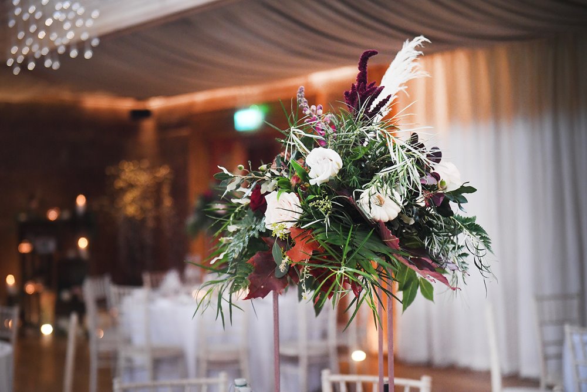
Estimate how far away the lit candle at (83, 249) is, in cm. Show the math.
Edges: (83, 236), (82, 258)
Actual size: about 33.0 cm
Apparent size = sqrt((83 - 82)^2 + (258 - 236)^2) = 22 px
Focal length: about 630 px
Distance = focal length * actual size / apparent size = 630 * 33.0 / 22 = 945.0 cm
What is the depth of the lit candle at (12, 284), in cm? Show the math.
Edges: (8, 274), (13, 295)
Actual size: about 29.2 cm
Apparent size = sqrt((13 - 8)^2 + (295 - 274)^2) = 22 px
Distance = focal length * actual size / apparent size = 630 * 29.2 / 22 = 836.2 cm
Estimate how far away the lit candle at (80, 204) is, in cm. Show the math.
Edges: (81, 194), (81, 215)
Actual size: about 31.5 cm
Apparent size = 215 - 194 = 21 px
Distance = focal length * actual size / apparent size = 630 * 31.5 / 21 = 945.0 cm
